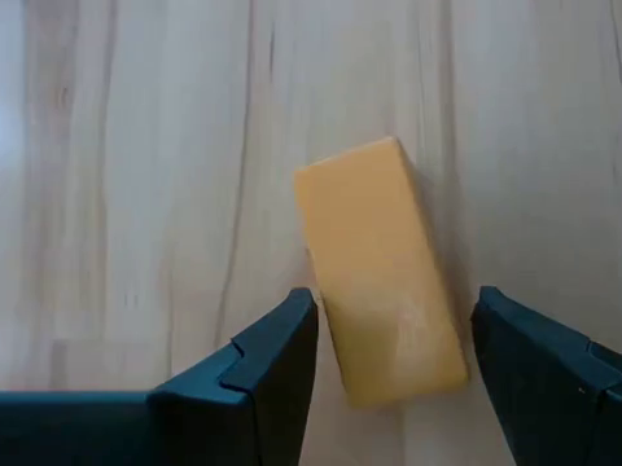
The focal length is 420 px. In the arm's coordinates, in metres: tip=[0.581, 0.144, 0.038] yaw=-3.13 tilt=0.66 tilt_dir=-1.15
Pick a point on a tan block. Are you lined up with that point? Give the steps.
Tan block: pixel (380, 271)
Where the gripper would land if lowered vertically: (393, 310)
Offset right in the image ≈ -0.001 m
Offset up in the image ≈ 0.008 m
Image right, in the arm's axes = (cos(yaw), sin(yaw)) = (cos(-3.13), sin(-3.13)) = (-1.000, -0.012)
Image up, in the arm's axes = (-sin(yaw), cos(yaw)) = (0.012, -1.000)
Move = offset right × image right + offset up × image up = -0.001 × (-1.000, -0.012) + 0.008 × (0.012, -1.000) = (0.001, -0.008) m
New position = tip + move = (0.581, 0.144) + (0.001, -0.008) = (0.582, 0.136) m
Distance to move = √(0.001² + (-0.008)²) = 0.008 m
Lined up (within 0.02 m)? 0.008 < 0.02, so yes
